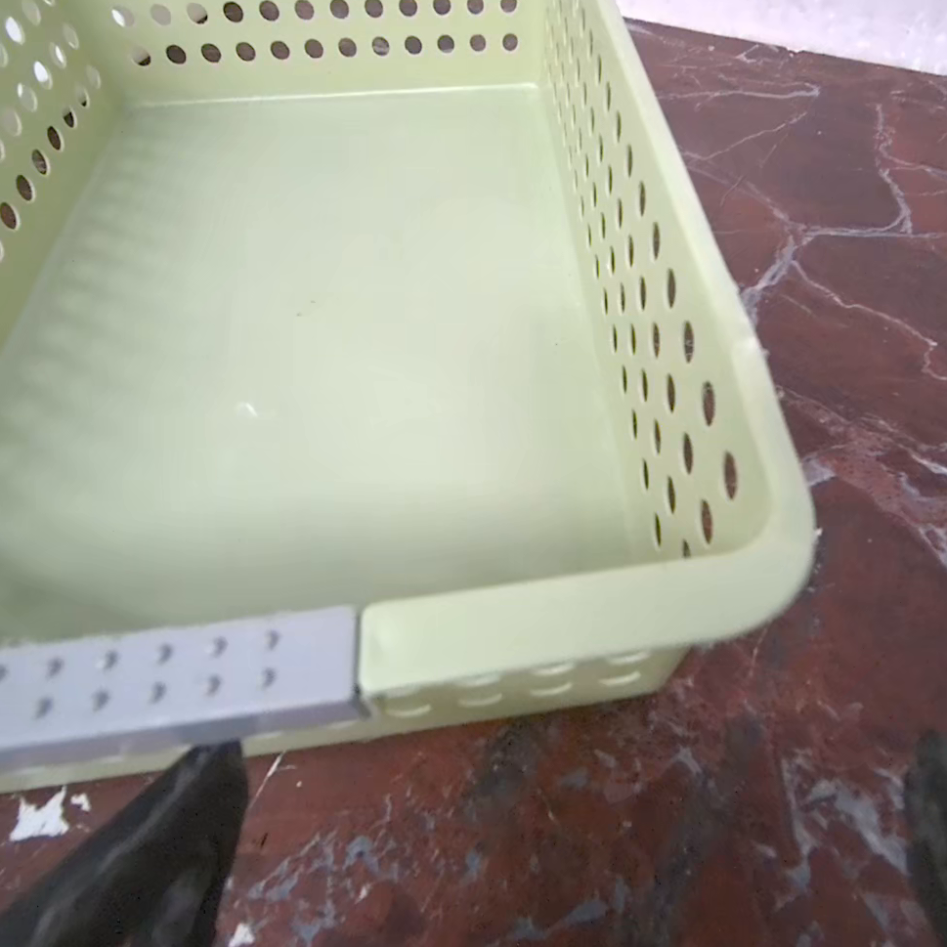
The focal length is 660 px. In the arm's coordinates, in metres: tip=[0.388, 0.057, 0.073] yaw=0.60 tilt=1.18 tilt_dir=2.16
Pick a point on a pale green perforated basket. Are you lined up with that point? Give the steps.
Pale green perforated basket: at (197, 311)
Where the gripper would land if it went straight down: (554, 840)
Offset right in the image ≈ -0.123 m
Offset up in the image ≈ 0.143 m
Image right, in the arm's axes = (cos(yaw), sin(yaw)) = (cos(0.60), sin(0.60)) = (0.825, 0.565)
Image up, in the arm's axes = (-sin(yaw), cos(yaw)) = (-0.565, 0.825)
Move = offset right × image right + offset up × image up = -0.123 × (0.825, 0.565) + 0.143 × (-0.565, 0.825) = (-0.182, 0.048) m
Goal = tip + move = (0.388, 0.057) + (-0.182, 0.048) = (0.206, 0.105) m
Distance to move = √((-0.182)² + 0.048²) = 0.188 m
Lined up (within 0.02 m)? 0.188 ≥ 0.02, so no
